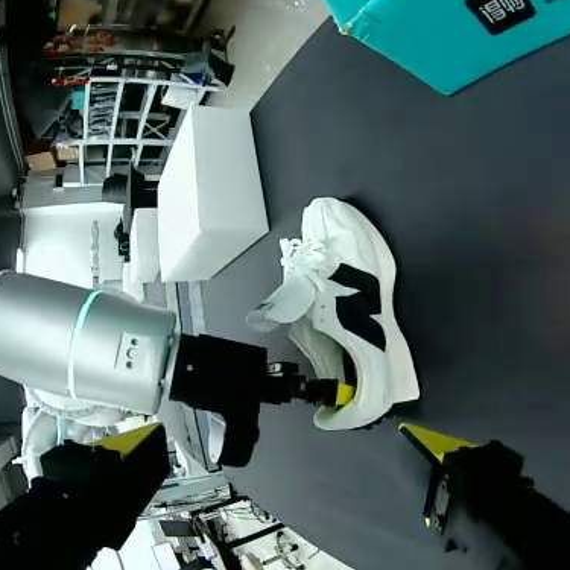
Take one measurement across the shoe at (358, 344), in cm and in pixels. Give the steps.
Actual span ≈ 23.5 cm
Endpoints: (289, 240), (397, 402)
Apparent span = sqrt((397 - 289)^2 + (402 - 240)^2) = 195 px
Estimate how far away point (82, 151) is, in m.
3.287
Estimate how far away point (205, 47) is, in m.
2.404
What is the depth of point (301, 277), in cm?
35.2
